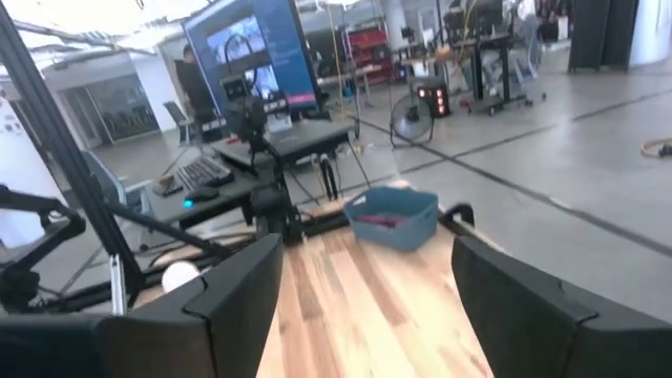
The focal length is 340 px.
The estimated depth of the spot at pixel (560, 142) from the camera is 3.41m.
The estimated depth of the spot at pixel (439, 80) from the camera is 5.27m.
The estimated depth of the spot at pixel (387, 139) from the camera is 4.80m.
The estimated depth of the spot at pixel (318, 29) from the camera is 5.24m.
